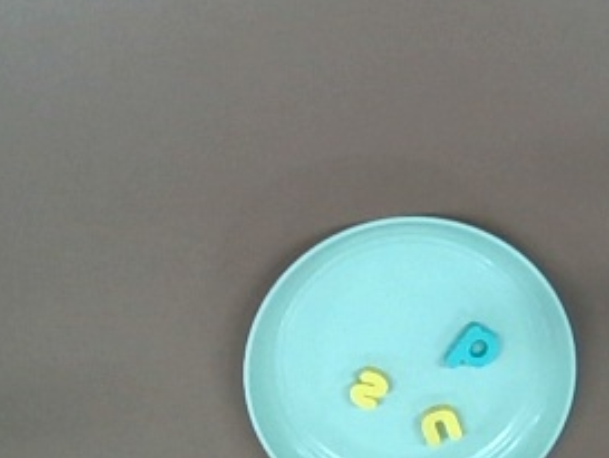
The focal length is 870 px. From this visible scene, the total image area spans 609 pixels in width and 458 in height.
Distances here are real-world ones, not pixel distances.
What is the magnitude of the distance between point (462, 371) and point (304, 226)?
133 mm

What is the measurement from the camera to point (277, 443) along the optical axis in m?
0.531

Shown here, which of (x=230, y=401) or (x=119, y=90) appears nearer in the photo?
(x=119, y=90)

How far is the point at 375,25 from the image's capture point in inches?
19.03

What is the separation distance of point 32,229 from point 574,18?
33.6cm

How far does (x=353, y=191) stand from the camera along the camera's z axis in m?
0.508

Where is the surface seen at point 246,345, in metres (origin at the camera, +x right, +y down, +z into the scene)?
(-0.033, 0.068, 0.507)

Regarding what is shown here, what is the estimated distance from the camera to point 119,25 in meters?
0.493

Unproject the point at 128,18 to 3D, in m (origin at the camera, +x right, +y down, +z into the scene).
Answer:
(-0.096, -0.116, 0.492)

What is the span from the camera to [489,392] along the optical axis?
0.529 metres

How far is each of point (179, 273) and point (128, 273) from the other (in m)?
0.031

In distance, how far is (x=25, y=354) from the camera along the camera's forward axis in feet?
1.795

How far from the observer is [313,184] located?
1.667 ft

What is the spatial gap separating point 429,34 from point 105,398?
29.7 centimetres

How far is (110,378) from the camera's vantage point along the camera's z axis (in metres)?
0.548

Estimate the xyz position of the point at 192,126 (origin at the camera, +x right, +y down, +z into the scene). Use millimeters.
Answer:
(-63, -58, 505)

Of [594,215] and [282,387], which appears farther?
[282,387]

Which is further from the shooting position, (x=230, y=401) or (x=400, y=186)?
(x=230, y=401)

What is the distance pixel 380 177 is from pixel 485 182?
2.43 inches

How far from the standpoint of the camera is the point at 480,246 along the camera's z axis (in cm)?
49.7

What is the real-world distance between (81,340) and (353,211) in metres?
0.186
